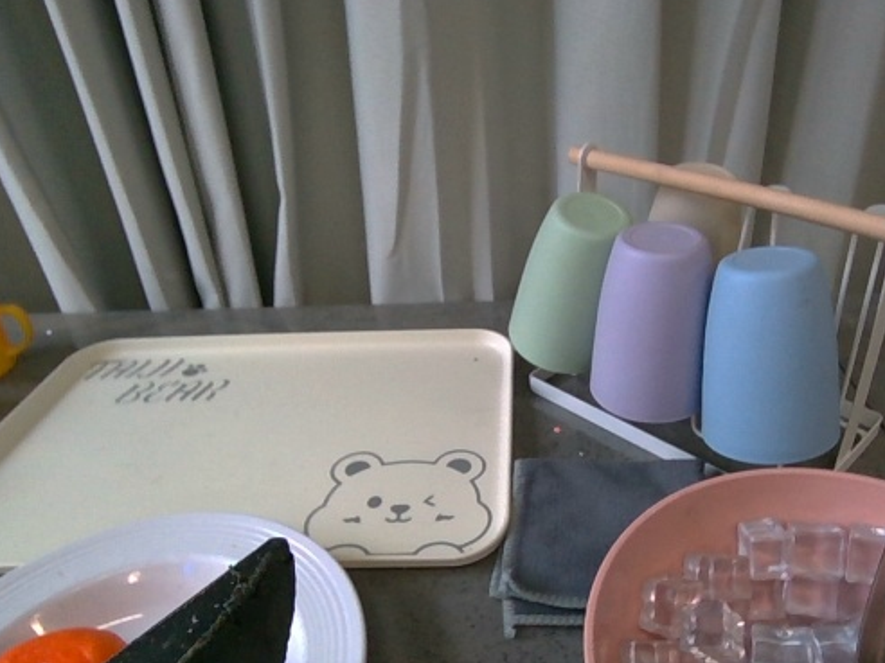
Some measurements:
[request] quick one: does the plate at 326,629 move right or left to get to the pink ice bowl at 677,538?
[reply] right
[request] Would the fingertips go beyond being level with the plate at 326,629 if the gripper moved 90 mm the way it points? Answer yes or no.
[reply] no
